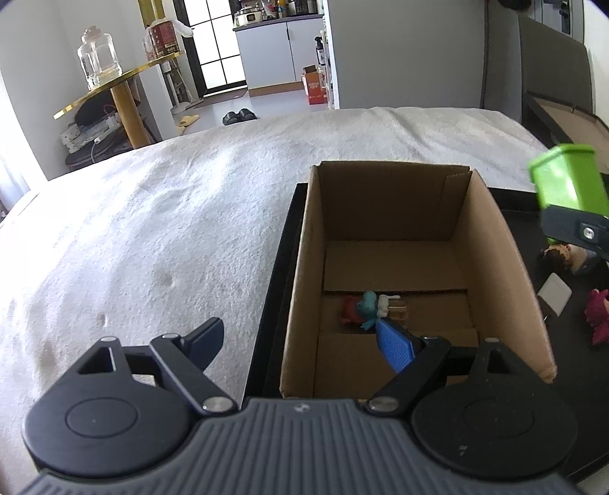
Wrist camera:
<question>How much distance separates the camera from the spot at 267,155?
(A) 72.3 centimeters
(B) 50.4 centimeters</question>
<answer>B</answer>
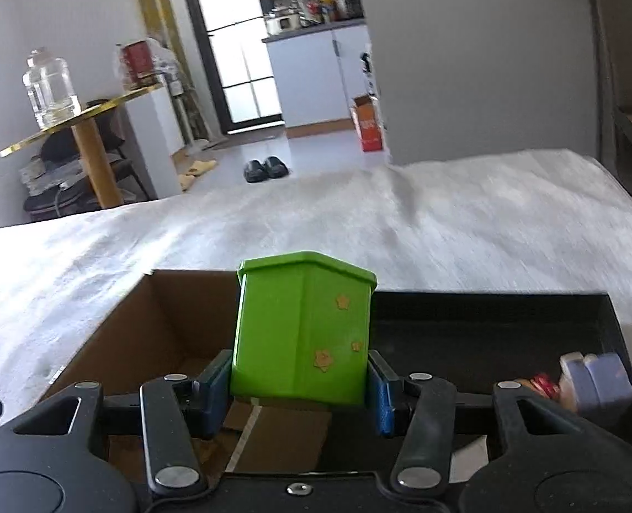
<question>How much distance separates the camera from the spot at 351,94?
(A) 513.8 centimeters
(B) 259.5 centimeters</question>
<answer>B</answer>
